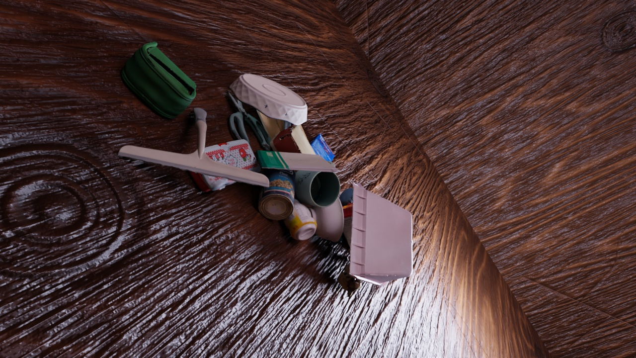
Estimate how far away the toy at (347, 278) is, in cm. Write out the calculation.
Edge pixels: (343, 268), (358, 289)
Real span ~ 6.2 cm
Span in the image = sqrt((358 - 343)**2 + (289 - 268)**2) = 26 px
Focal length ~ 460 px
Distance from the camera = focal length * real span / span in the image = 460 * 6.2 / 26 = 109.7 cm
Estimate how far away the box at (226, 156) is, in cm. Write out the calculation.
Edge pixels: (192, 178), (252, 150)
Real span ~ 13.1 cm
Span in the image = sqrt((252 - 192)**2 + (178 - 150)**2) = 66 px
Distance from the camera = focal length * real span / span in the image = 460 * 13.1 / 66 = 91.3 cm
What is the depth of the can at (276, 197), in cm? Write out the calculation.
Edge pixels: (276, 169), (276, 220)
Real span ~ 10.9 cm
Span in the image = 220 - 169 = 51 px
Distance from the camera = focal length * real span / span in the image = 460 * 10.9 / 51 = 98.3 cm
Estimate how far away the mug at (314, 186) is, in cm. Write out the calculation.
Edge pixels: (295, 188), (340, 188)
Real span ~ 10.3 cm
Span in the image = 340 - 295 = 45 px
Distance from the camera = focal length * real span / span in the image = 460 * 10.3 / 45 = 105.3 cm
